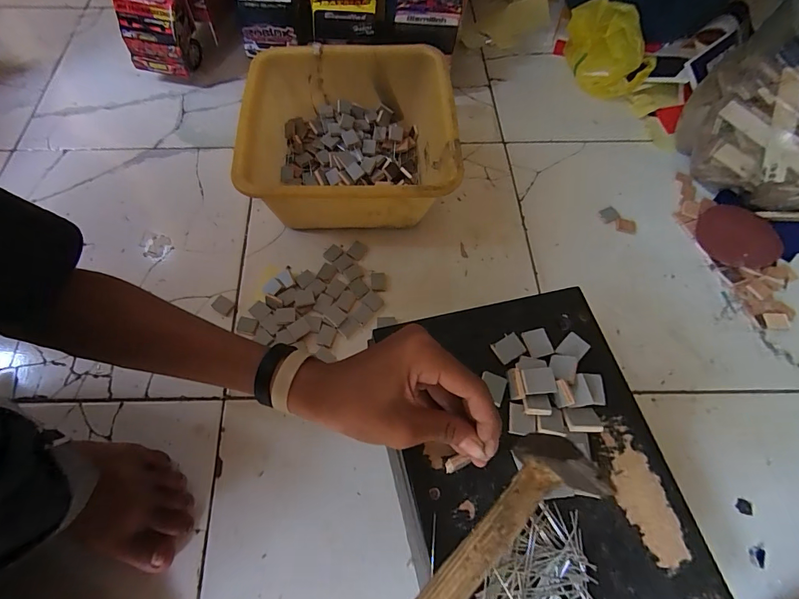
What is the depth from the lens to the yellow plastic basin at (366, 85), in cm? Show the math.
Edges: (232, 152), (461, 150)
Real size across the view ≈ 32.0 cm
Size in the image = √((461 - 232)² + (152 - 150)²) = 229 px
Focal length ≈ 400 px
Distance from the camera = focal length × real size / size in the image = 400 × 32.0 / 229 = 55.9 cm
